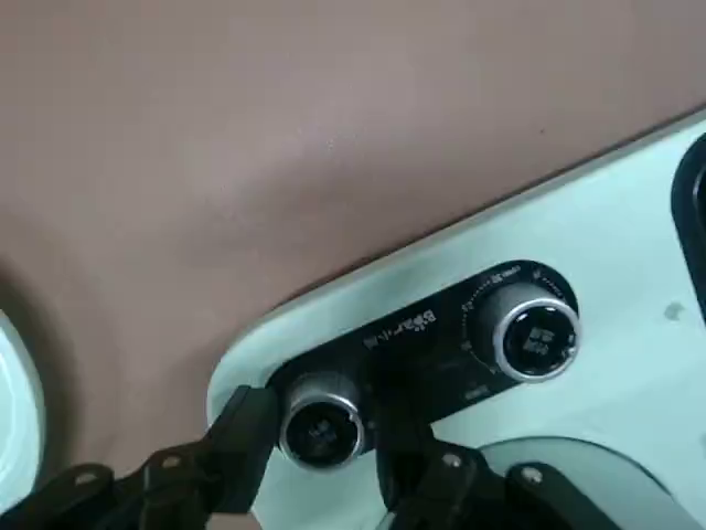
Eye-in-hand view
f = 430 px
Query: If you walked around to the far side and faced the camera, would the smaller knob at pixel (321, 424) be on your right or left relative to the larger knob at pixel (535, 332)? Return JSON.
Result: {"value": "right"}
Query: If the image were rotated 90 degrees clockwise, would the larger knob at pixel (535, 332) be above or below the smaller knob at pixel (321, 424)? Return JSON.
Result: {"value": "below"}
Query: If this photo were turned upside down, which would then appear higher in it: the smaller knob at pixel (321, 424) or the larger knob at pixel (535, 332)? Return JSON.
Result: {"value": "the smaller knob"}
